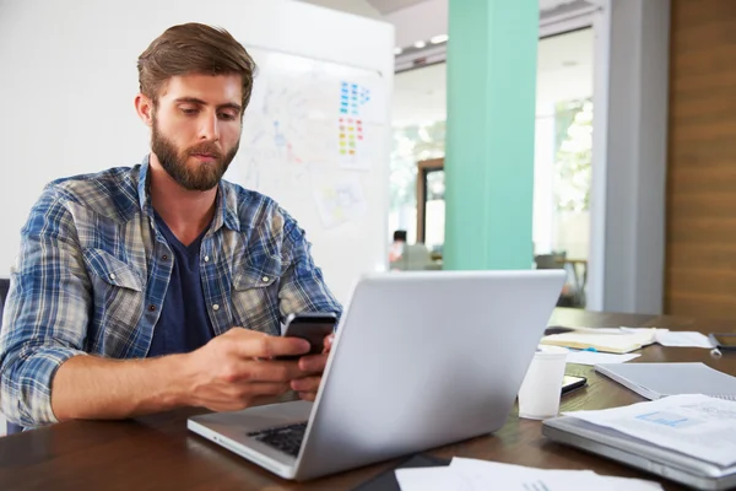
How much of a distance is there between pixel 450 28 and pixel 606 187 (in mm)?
1570

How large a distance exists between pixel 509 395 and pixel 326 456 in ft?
0.91

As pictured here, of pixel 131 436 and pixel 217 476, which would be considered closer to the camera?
pixel 217 476

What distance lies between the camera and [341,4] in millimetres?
4211

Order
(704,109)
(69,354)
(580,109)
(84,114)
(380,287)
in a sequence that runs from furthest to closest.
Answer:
(580,109) > (704,109) > (84,114) > (69,354) > (380,287)

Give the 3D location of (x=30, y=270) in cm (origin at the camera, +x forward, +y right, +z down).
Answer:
(106, -55, 4)

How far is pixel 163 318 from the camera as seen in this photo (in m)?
1.29

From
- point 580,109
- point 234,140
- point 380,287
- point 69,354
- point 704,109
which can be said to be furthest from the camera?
point 580,109

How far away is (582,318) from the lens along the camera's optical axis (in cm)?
213

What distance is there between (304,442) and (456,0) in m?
2.91

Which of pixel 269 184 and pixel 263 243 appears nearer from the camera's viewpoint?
pixel 263 243

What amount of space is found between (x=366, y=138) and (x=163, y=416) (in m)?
2.28

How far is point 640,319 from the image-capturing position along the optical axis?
84.0 inches

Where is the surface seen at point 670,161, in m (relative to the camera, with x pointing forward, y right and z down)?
(4.19, 1.93, -0.54)

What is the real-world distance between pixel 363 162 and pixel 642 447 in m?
2.39

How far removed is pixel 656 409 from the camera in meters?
0.85

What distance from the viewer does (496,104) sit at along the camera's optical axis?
3.03m

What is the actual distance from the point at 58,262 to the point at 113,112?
132 centimetres

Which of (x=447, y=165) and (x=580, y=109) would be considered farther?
(x=580, y=109)

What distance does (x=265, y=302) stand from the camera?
1432 mm

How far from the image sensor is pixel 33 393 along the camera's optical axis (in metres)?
0.90

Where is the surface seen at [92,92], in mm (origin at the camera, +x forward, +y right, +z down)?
(2242, -940, -521)

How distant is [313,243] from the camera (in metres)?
2.84
